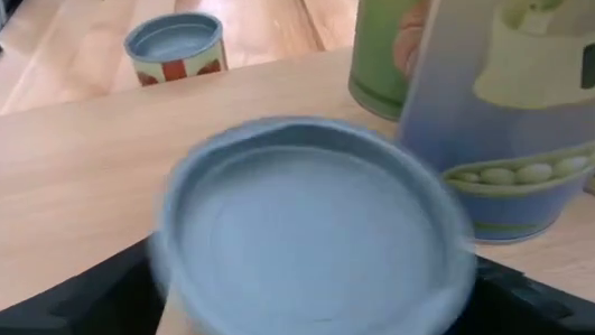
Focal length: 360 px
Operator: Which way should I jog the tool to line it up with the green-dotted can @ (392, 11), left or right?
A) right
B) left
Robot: A)
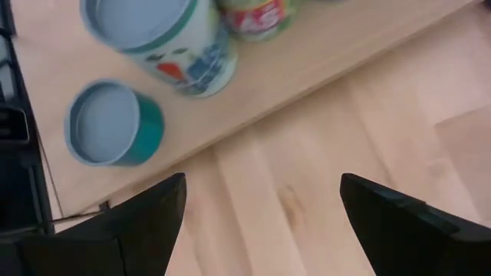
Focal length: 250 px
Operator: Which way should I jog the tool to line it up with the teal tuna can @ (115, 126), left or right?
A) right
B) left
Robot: B)
